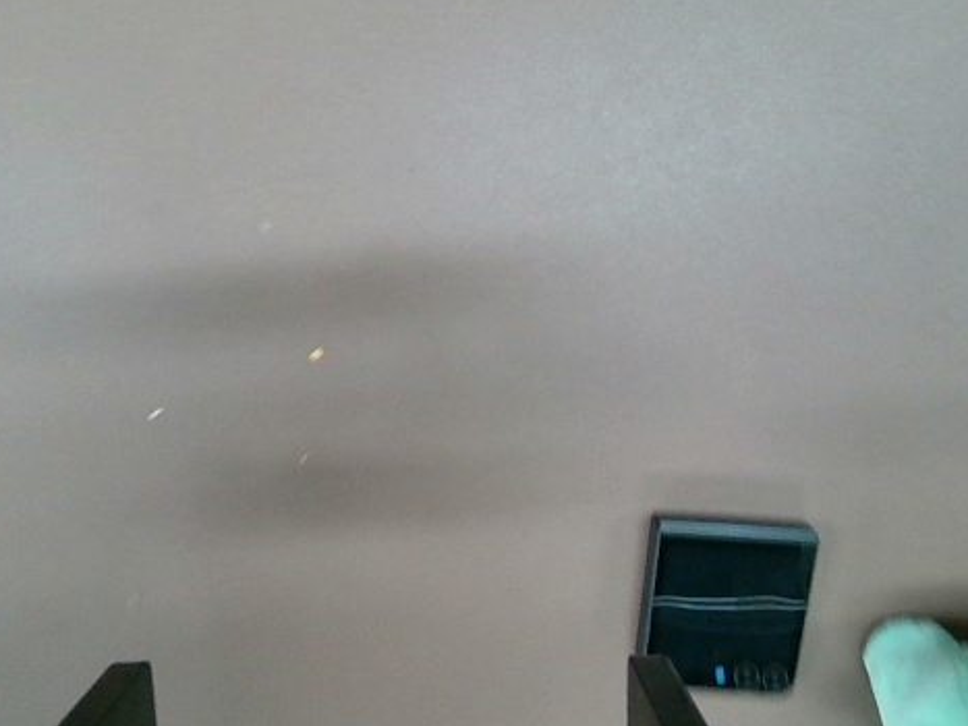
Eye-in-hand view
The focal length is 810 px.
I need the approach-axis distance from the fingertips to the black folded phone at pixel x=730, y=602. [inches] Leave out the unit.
7.8
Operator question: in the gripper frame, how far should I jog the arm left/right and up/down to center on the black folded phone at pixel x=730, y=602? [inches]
5.7 to the right; 2.6 down
